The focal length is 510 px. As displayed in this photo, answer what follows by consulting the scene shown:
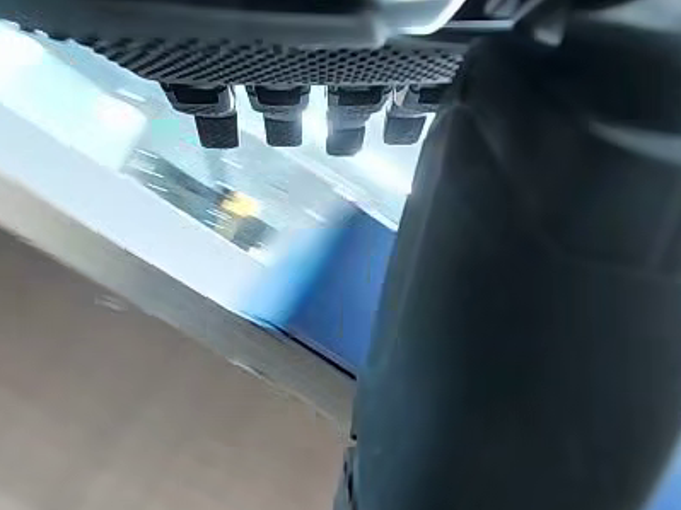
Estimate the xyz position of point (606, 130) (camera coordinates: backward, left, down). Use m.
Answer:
(-0.042, -0.021, -0.010)

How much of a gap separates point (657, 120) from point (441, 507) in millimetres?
44

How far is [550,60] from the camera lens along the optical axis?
0.153 feet

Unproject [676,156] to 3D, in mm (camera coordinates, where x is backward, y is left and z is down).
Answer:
(-41, -26, -8)

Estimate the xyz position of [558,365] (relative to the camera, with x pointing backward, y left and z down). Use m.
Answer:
(-0.048, -0.020, 0.010)

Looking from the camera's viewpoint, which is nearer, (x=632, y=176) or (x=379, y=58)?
(x=632, y=176)

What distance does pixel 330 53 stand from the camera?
0.214ft

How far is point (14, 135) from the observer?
0.205 meters

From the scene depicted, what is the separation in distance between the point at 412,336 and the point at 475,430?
1.1 centimetres

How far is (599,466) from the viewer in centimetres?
5.1

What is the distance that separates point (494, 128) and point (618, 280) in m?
0.017

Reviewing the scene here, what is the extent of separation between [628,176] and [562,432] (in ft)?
0.080

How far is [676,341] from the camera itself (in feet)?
0.150

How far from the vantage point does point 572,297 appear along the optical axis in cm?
4.6

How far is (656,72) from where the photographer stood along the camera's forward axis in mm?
47

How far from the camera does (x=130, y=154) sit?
221 mm

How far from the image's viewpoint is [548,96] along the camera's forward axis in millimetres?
44

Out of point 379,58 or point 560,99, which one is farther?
point 379,58

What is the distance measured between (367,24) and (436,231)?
23mm
